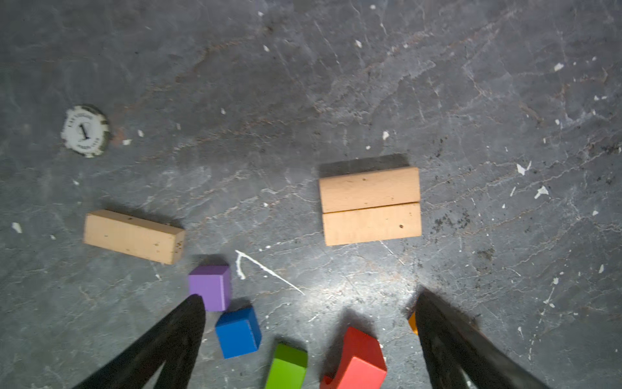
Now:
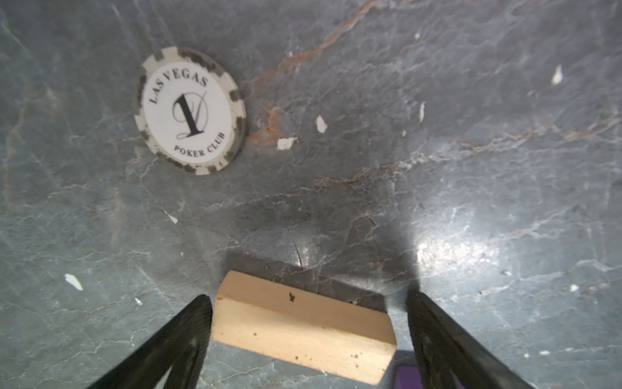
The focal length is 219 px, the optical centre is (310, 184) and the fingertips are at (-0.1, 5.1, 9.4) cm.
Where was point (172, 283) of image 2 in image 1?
[73, 222]
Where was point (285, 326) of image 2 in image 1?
[120, 229]
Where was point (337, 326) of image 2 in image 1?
[146, 227]
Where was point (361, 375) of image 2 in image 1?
[161, 257]
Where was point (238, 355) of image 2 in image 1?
[108, 271]
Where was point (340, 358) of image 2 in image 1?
[149, 246]
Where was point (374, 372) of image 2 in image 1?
[167, 254]
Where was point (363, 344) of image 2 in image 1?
[159, 236]
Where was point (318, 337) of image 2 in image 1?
[137, 234]
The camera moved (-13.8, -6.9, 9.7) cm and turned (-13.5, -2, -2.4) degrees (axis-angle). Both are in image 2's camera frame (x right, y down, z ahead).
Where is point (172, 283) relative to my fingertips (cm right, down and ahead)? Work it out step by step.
Match in image 1: (73, 222)
Lens distortion: small
Without the rotation = (73, 222) rotated by (13.5, 2, 2.4) degrees = (90, 160)
Shift in y = 160 - 283 = -123 px
Pixels from centre = 160 - 184 = -24 px
Depth = (focal length * move down - pixels from centre * move ahead) / shift = (219 * (-6.9) - (-24) * 9.7) / (-123) = (-1511.1 - (-232.8)) / (-123) = -1278.3 / (-123) = 10.4 cm
Right of the camera ≈ -6.6 cm
Down from the camera ≈ 4.4 cm
Offset = (right, down, depth) - fingertips = (-6.6, 4.4, 10.4) - (-0.1, 5.1, 9.4) = (-6.5, -0.7, 1.0) cm
Would the fingertips close on that exact spot? no
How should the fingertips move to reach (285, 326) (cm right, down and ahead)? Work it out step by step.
Match in image 1: (120, 229)
Lens distortion: small
Without the rotation = (120, 229) rotated by (13.5, 2, 2.4) degrees = (135, 169)
Shift in y = 169 - 326 = -157 px
Pixels from centre = 169 - 184 = -15 px
Depth = (focal length * move down - pixels from centre * move ahead) / shift = (219 * (-6.9) - (-15) * 9.7) / (-157) = (-1511.1 - (-145.5)) / (-157) = -1365.6 / (-157) = 8.7 cm
Right of the camera ≈ -1.0 cm
Down from the camera ≈ 5.3 cm
Offset = (right, down, depth) - fingertips = (-1.0, 5.3, 8.7) - (-0.1, 5.1, 9.4) = (-0.9, 0.2, -0.7) cm
Would the fingertips close on that exact spot? yes
